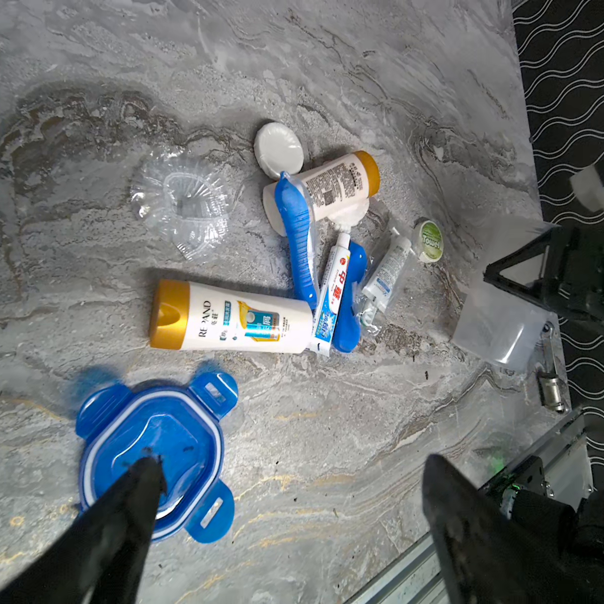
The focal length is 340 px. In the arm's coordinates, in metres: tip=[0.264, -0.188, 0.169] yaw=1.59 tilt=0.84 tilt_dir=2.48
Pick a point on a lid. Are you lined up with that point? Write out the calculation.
Lid: at (130, 419)
Spot straight below the gripper: (160, 400)
Gap right in the image ≈ -0.016 m
Gap up in the image ≈ -0.010 m
Image right, in the arm's axes = (cos(yaw), sin(yaw)) = (cos(1.59), sin(1.59)) = (-0.019, 1.000)
Image up, in the arm's axes = (-sin(yaw), cos(yaw)) = (-1.000, -0.019)
Move = gap right × image right + gap up × image up = -0.016 × (-0.019, 1.000) + (-0.010) × (-1.000, -0.019) = (0.010, -0.016) m
Target = tip + move = (0.264, -0.188) + (0.010, -0.016) = (0.274, -0.204) m
Length of the move = √(0.010² + (-0.016)²) = 0.019 m
Lined up (within 0.02 m)? 0.019 < 0.02, so yes
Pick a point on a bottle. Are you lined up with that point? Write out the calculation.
Bottle: at (235, 315)
Spot straight below the gripper: (160, 400)
Gap right in the image ≈ 0.045 m
Gap up in the image ≈ 0.051 m
Image right, in the arm's axes = (cos(yaw), sin(yaw)) = (cos(1.59), sin(1.59)) = (-0.019, 1.000)
Image up, in the arm's axes = (-sin(yaw), cos(yaw)) = (-1.000, -0.019)
Move = gap right × image right + gap up × image up = 0.045 × (-0.019, 1.000) + 0.051 × (-1.000, -0.019) = (-0.052, 0.044) m
Target = tip + move = (0.264, -0.188) + (-0.052, 0.044) = (0.212, -0.144) m
Length of the move = √((-0.052)² + 0.044²) = 0.068 m
Lined up (within 0.02 m)? 0.068 ≥ 0.02, so no
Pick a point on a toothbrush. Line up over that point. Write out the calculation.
Toothbrush: at (301, 235)
Spot straight below the gripper: (160, 400)
Gap right in the image ≈ 0.094 m
Gap up in the image ≈ 0.110 m
Image right, in the arm's axes = (cos(yaw), sin(yaw)) = (cos(1.59), sin(1.59)) = (-0.019, 1.000)
Image up, in the arm's axes = (-sin(yaw), cos(yaw)) = (-1.000, -0.019)
Move = gap right × image right + gap up × image up = 0.094 × (-0.019, 1.000) + 0.110 × (-1.000, -0.019) = (-0.112, 0.092) m
Target = tip + move = (0.264, -0.188) + (-0.112, 0.092) = (0.152, -0.096) m
Length of the move = √((-0.112)² + 0.092²) = 0.145 m
Lined up already (within 0.02 m)? 0.145 ≥ 0.02, so no
